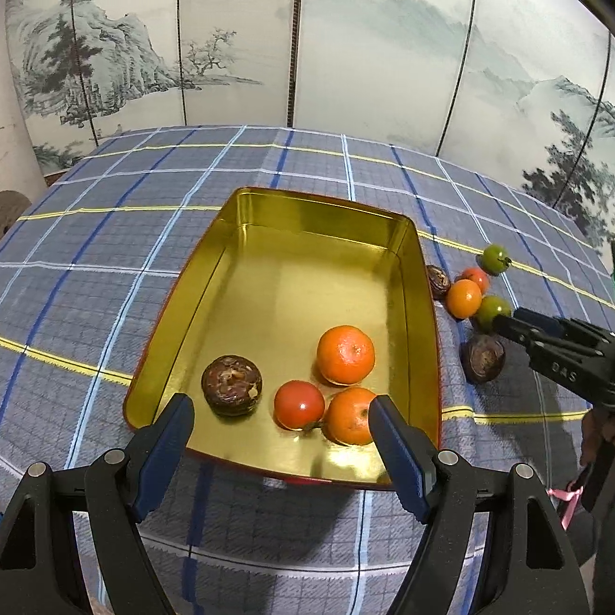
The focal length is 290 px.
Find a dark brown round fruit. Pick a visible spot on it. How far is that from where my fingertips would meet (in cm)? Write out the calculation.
Where the fingertips would meet: pixel (279, 395), depth ≈ 13.1 cm
Dark brown round fruit: pixel (232, 381), depth ≈ 17.6 cm
Ahead = object depth - fingertip depth = 17.6 - 13.1 = 4.5 cm
Right of the fingertips ≈ -2.9 cm
Down from the fingertips ≈ 0.3 cm
Distance = sqrt(ahead^2 + right^2 + down^2) = sqrt(4.5^2 + (-2.9)^2 + 0.3^2) = 5.4 cm
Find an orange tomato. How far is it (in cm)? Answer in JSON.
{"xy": [463, 297], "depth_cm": 22.5}
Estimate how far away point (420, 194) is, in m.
0.38
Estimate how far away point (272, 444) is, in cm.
17.8
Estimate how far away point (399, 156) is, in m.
0.47
